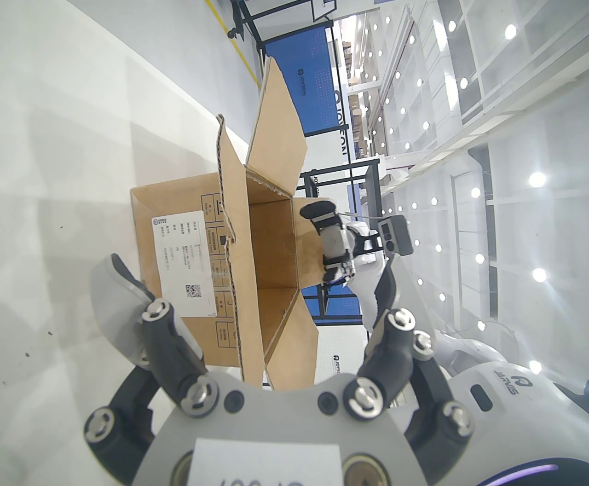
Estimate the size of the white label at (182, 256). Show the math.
Real size ≈ 12.7 cm
Edge pixels: (177, 214), (190, 316)
Size in pixels = √((190 - 177)² + (316 - 214)²) = 103 px
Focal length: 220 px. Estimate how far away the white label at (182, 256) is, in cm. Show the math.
Distance = focal length · real size / size in pixels = 220 · 12.7 / 103 = 27.1 cm
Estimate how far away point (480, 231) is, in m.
4.00
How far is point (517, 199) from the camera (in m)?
3.33
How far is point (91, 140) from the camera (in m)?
0.24
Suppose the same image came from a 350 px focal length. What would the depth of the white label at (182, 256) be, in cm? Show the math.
Distance = focal length · real size / size in pixels = 350 · 12.7 / 103 = 43.2 cm
